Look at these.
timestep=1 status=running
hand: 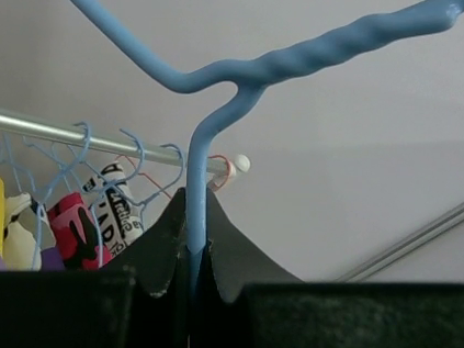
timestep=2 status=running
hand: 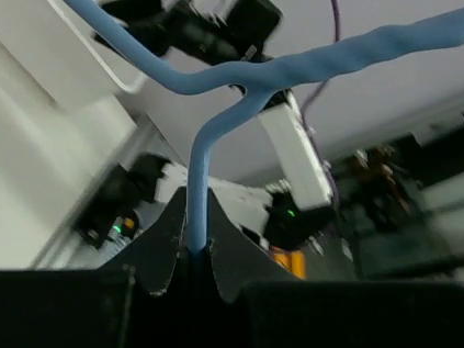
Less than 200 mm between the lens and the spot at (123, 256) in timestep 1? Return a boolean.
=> true
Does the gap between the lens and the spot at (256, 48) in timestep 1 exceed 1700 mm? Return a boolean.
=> false
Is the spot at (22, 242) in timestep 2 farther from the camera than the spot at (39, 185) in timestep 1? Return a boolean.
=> false
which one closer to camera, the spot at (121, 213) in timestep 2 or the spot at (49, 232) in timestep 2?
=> the spot at (49, 232) in timestep 2
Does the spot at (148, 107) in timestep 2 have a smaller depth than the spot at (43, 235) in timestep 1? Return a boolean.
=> false
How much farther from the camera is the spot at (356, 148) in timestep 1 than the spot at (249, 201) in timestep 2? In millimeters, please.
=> 203 mm
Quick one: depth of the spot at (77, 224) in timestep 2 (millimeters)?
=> 739 mm
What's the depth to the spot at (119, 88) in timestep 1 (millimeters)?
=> 757 mm
